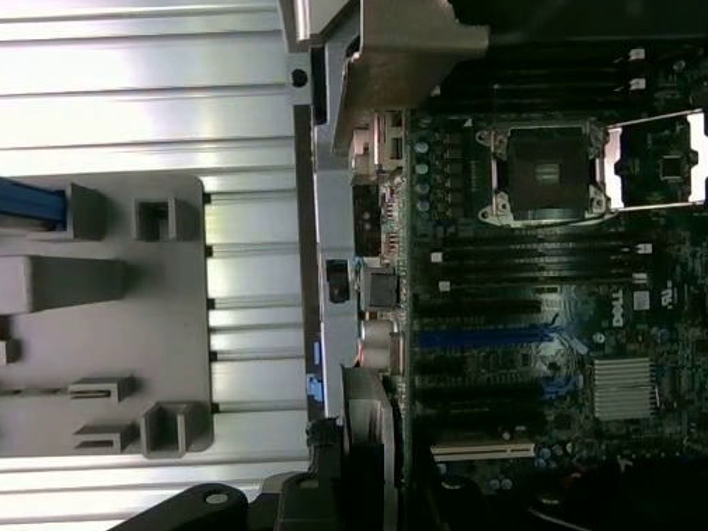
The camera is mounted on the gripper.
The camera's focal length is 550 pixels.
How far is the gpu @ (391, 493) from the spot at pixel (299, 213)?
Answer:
The distance is about 29.5 centimeters.
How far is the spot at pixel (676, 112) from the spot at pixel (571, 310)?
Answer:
The distance is about 16.3 centimeters.
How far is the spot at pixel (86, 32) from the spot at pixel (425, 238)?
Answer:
The distance is about 29.6 centimeters.
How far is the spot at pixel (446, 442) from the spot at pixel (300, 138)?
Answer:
The distance is about 24.4 centimeters.
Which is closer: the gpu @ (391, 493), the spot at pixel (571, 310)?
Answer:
That's the gpu @ (391, 493).
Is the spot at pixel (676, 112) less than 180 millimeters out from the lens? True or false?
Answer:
False.
